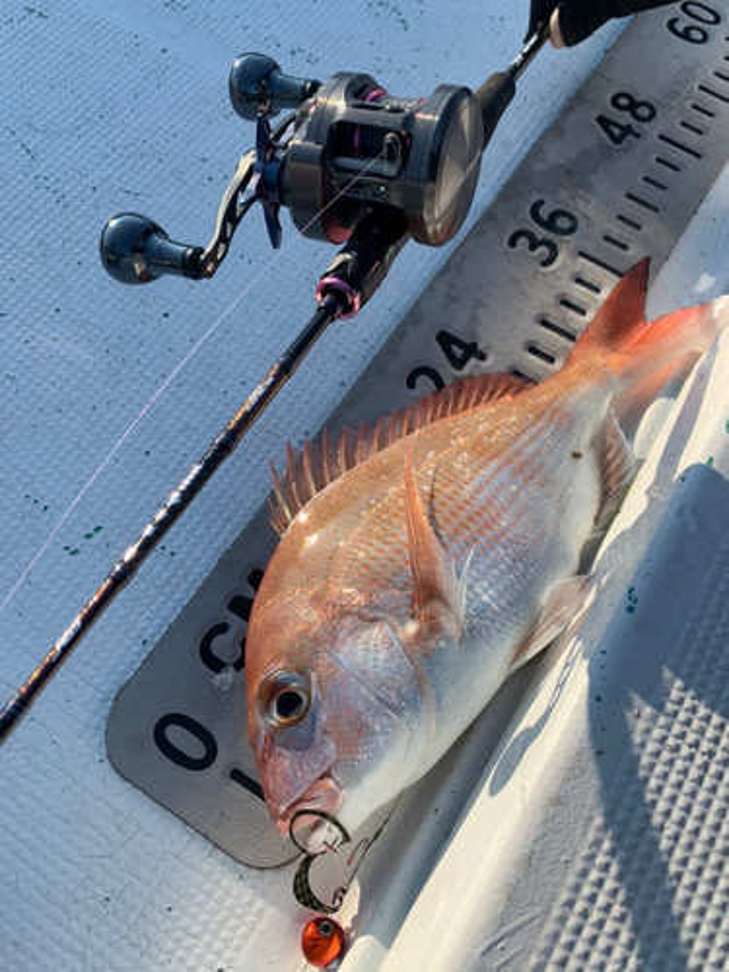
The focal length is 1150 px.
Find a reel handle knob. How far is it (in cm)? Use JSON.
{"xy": [144, 251], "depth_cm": 46.9}
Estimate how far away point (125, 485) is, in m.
0.588
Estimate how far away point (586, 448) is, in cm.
55.0
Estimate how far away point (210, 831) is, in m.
0.523
